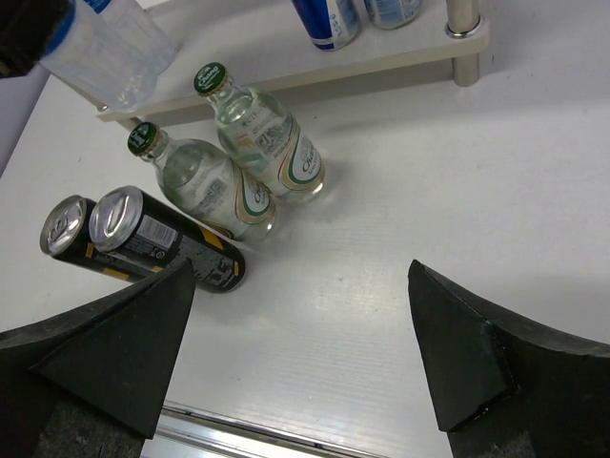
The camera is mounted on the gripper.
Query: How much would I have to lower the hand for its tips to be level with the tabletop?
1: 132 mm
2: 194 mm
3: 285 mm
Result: 2
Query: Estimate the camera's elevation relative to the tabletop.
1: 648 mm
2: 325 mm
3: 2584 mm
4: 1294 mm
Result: 2
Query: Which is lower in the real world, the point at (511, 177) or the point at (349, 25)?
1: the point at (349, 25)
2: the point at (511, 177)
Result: 2
